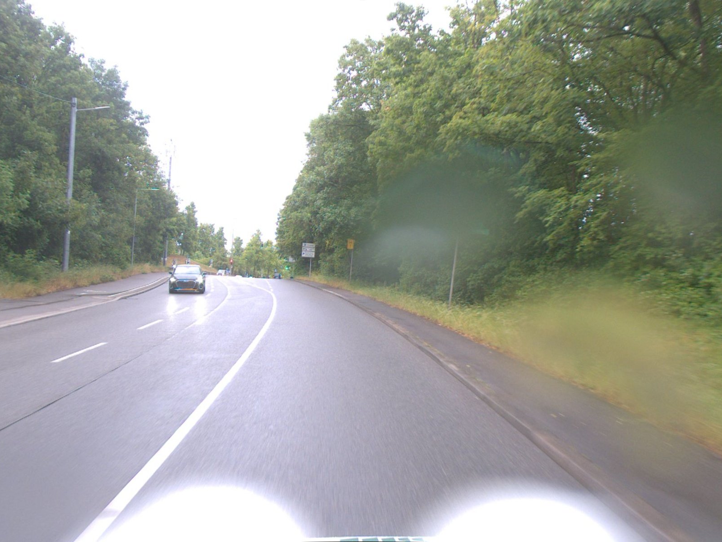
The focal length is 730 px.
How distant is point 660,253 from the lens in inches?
661

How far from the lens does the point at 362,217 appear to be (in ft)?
154

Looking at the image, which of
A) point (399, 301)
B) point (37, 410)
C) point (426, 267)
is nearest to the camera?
point (37, 410)

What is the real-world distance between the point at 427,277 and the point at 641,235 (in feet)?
47.5

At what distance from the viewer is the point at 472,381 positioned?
378 inches

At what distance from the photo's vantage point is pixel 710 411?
6.56 metres

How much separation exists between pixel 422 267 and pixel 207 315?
1399 cm

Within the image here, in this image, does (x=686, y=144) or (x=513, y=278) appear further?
(x=513, y=278)

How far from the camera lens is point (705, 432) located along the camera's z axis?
6448mm

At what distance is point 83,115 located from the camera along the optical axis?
140ft

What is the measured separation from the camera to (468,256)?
25.4m

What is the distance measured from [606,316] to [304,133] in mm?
59151

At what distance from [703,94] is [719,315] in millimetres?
4556

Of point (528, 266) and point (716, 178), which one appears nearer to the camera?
point (716, 178)

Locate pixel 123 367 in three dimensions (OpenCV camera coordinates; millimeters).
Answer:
(-3554, 1377, 10916)

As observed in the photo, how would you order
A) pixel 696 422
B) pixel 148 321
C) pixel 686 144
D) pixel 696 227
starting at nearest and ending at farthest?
pixel 696 422 → pixel 696 227 → pixel 686 144 → pixel 148 321

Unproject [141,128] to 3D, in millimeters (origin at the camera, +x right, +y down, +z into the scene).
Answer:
(-16312, -10069, 53938)

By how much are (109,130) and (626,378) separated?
43412 mm

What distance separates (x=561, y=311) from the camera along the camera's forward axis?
18587 mm

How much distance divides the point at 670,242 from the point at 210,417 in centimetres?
1312

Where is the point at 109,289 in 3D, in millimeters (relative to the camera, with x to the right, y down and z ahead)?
(-12811, 888, 37132)

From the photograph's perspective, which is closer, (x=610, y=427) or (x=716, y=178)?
(x=610, y=427)

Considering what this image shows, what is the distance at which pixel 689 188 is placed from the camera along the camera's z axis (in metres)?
14.8
